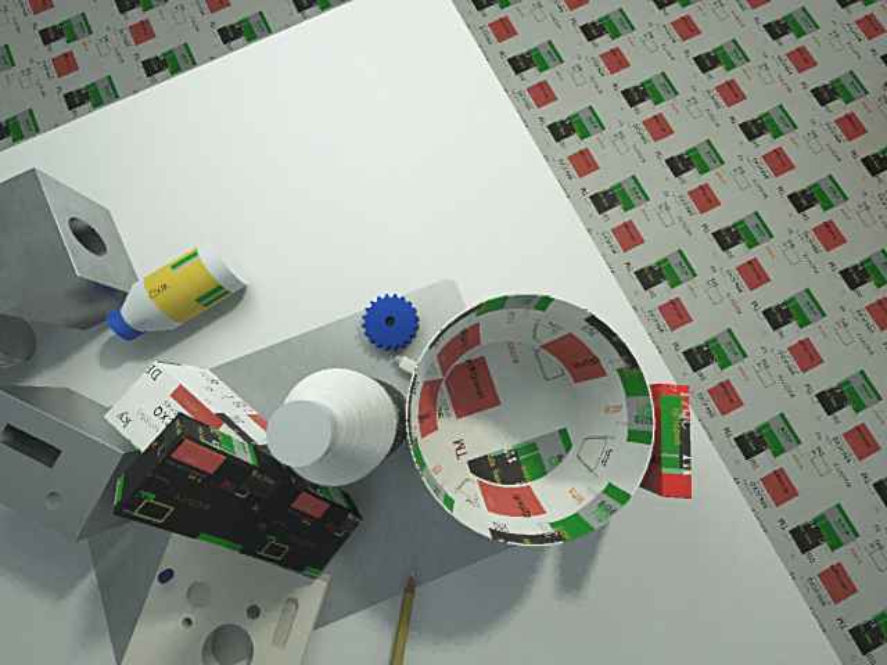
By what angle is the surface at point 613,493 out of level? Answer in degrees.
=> 87
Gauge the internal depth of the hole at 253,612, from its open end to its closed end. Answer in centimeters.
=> 1.1
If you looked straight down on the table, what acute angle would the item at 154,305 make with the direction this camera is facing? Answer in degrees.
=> 61
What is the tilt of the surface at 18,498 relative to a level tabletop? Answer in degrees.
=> 0
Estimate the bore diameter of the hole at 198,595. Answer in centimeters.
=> 2.1
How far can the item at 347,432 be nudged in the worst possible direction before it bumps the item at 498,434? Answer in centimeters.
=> 0.5
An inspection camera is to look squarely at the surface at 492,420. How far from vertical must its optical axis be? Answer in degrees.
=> 0
